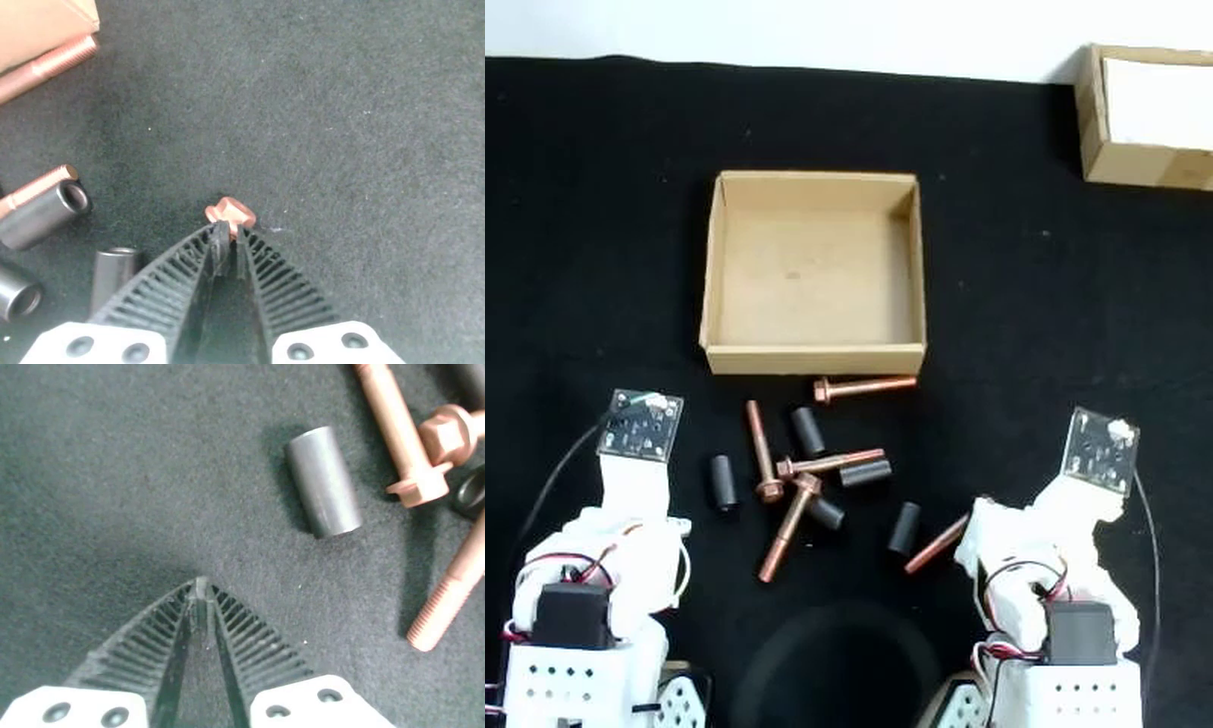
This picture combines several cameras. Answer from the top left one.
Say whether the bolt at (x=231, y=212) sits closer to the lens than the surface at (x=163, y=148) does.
Yes.
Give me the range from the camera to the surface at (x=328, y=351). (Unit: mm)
73 mm.
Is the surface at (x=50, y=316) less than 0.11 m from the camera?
No.
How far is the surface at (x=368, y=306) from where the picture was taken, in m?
0.129 m.
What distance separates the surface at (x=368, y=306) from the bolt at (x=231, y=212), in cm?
6.3 cm.
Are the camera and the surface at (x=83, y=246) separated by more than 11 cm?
Yes.
